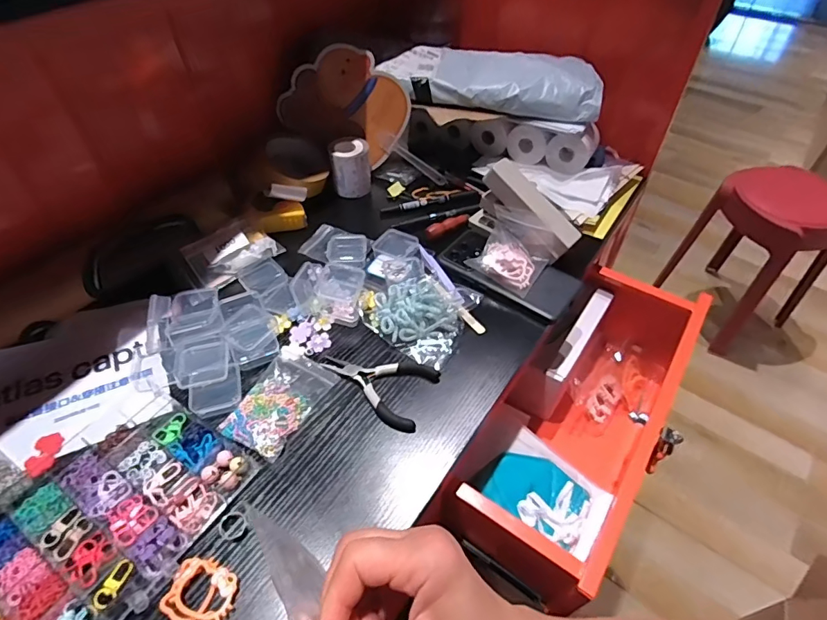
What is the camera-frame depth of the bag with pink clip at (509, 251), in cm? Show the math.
Edge pixels: (495, 213), (563, 253)
Physical size parallel to the image plane: about 9.1 cm
Size in pixels = sqrt((563 - 495)^2 + (253 - 213)^2) = 79 px
Focal length: about 460 px
Depth = focal length * physical size / size in pixels = 460 * 9.1 / 79 = 53.0 cm
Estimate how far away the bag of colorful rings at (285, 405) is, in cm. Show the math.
Edge pixels: (312, 360), (245, 446)
Physical size parallel to the image plane: about 10.1 cm
Size in pixels = sqrt((312 - 245)^2 + (446 - 360)^2) = 109 px
Depth = focal length * physical size / size in pixels = 460 * 10.1 / 109 = 42.6 cm
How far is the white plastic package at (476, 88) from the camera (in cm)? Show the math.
Edge pixels: (376, 67), (604, 88)
Physical size parallel to the image plane: about 31.2 cm
Size in pixels = sqrt((604 - 376)^2 + (88 - 67)^2) = 229 px
Depth = focal length * physical size / size in pixels = 460 * 31.2 / 229 = 62.7 cm
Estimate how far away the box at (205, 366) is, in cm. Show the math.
Edge pixels: (174, 372), (229, 357)
Physical size parallel to the image plane: about 5.5 cm
Size in pixels = sqrt((229 - 174)^2 + (372 - 357)^2) = 57 px
Depth = focal length * physical size / size in pixels = 460 * 5.5 / 57 = 44.4 cm
